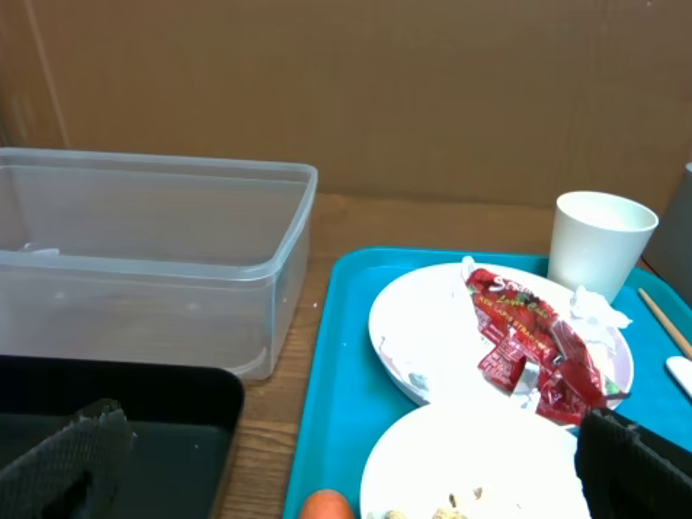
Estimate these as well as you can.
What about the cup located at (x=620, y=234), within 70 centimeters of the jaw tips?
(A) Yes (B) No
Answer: A
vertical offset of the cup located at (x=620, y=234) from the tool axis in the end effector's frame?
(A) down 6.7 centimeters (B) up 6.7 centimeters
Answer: A
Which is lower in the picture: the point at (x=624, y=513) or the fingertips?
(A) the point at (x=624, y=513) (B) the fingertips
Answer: A
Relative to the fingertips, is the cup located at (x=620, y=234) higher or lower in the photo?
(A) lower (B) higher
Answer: B
